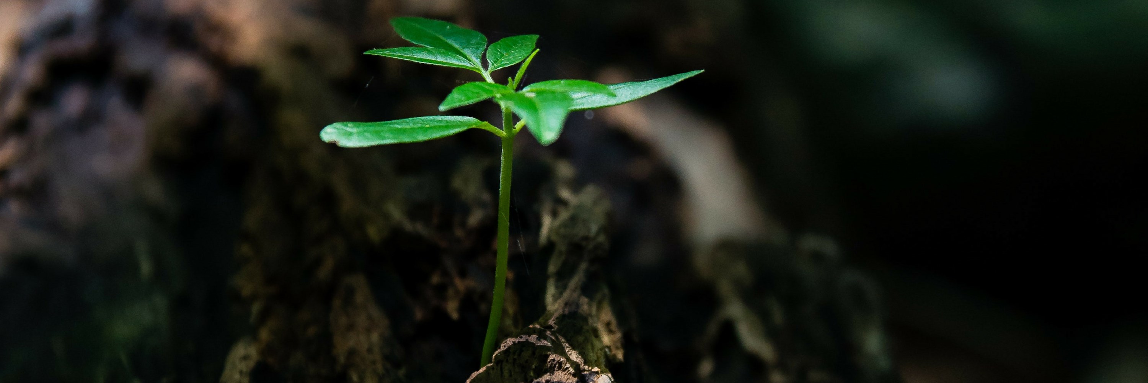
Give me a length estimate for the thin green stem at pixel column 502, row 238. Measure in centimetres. That's around 5 centimetres.
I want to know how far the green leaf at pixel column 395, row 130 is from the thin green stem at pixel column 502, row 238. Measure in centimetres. My estimate is 3 centimetres.
